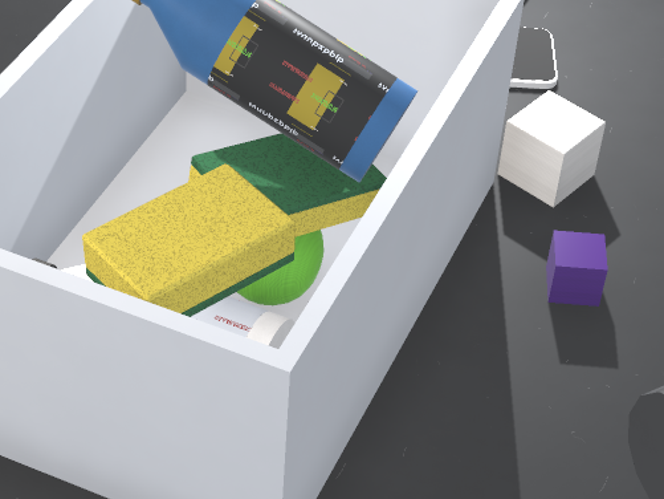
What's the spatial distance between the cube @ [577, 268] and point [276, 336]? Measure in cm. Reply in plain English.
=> Approximately 22.8 centimeters.
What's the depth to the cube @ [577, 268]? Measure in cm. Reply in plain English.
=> Looks like 112.1 centimeters.
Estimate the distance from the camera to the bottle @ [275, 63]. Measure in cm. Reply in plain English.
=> The bottle @ [275, 63] sits about 101.3 centimeters away.
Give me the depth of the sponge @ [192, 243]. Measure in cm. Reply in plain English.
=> Somewhere near 96.4 centimeters.
